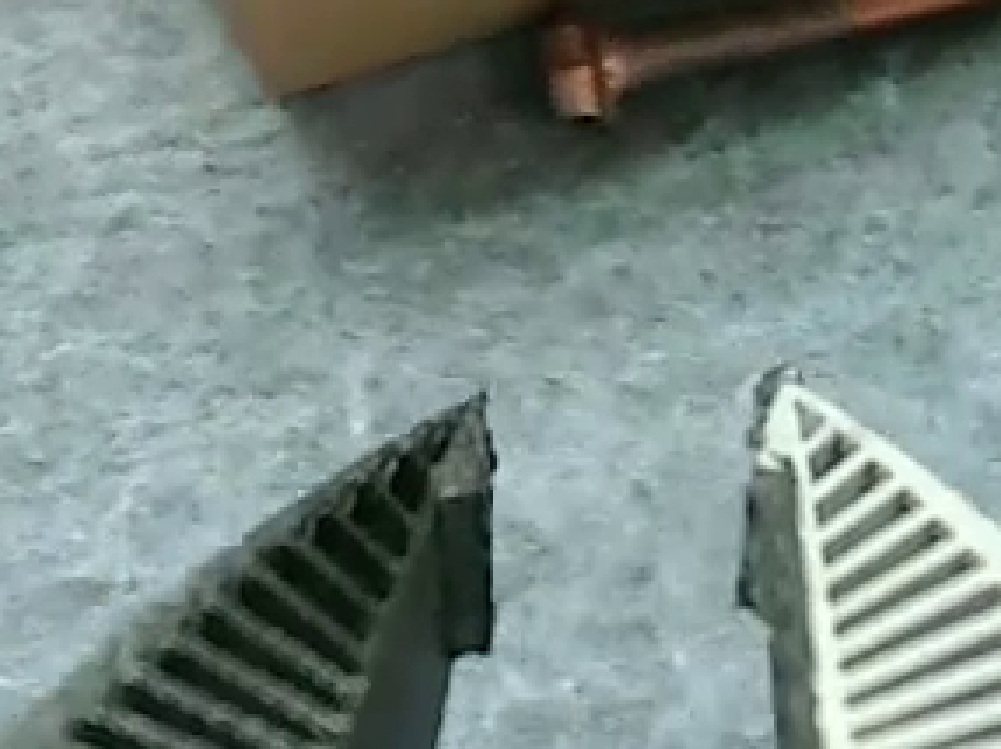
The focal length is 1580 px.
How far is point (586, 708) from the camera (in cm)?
21.7
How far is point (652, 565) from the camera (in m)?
0.221
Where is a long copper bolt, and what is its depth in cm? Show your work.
Location: (596, 68)
Endpoints: (547, 76), (986, 6)
Size in pixels = √((986 - 547)² + (76 - 6)²) = 445 px
True size ≈ 6.9 cm
Distance from the camera = focal length · true size / size in pixels = 1580 · 6.9 / 445 = 24.5 cm
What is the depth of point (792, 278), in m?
0.232
